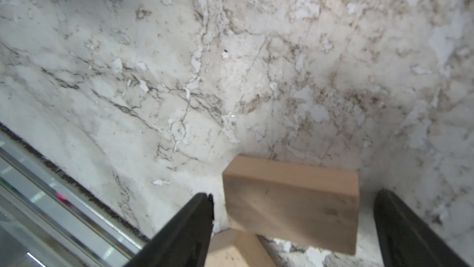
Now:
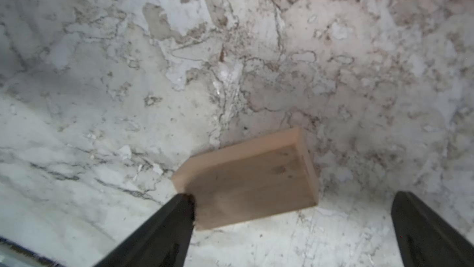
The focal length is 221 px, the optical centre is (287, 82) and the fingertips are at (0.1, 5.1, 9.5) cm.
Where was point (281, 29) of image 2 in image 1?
out of view
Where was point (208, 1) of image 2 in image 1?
out of view
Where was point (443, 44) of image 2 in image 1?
out of view
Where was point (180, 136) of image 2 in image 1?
[165, 54]
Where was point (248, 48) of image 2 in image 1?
out of view
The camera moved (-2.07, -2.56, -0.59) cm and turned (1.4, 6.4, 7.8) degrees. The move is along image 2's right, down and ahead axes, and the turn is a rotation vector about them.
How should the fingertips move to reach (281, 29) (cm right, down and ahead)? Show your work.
Match in image 1: out of view, so can't triangulate
Estimated depth ≈ 8.8 cm
Right of the camera = (x − centre x) × depth / focal length = (281 − 287) × 8.8 / 221 = -0.2 cm
Down from the camera = (y − centre y) × depth / focal length = (29 − 82) × 8.8 / 221 = -2.1 cm
Offset = (right, down, depth) − fingertips = (-0.2, -2.1, 8.8) − (0.1, 5.1, 9.5) = (-0.3, -7.2, -0.7) cm
Between the fingers? no
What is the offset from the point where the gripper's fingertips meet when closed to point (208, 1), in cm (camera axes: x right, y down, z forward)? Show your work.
Match in image 1: out of view, so can't triangulate
Estimated depth ≈ 8.9 cm
Right of the camera ≈ -3.2 cm
Down from the camera ≈ -3.0 cm
Offset = (right, down, depth) − fingertips = (-3.2, -3.0, 8.9) − (0.1, 5.1, 9.5) = (-3.3, -8.1, -0.6) cm
Between the fingers? no
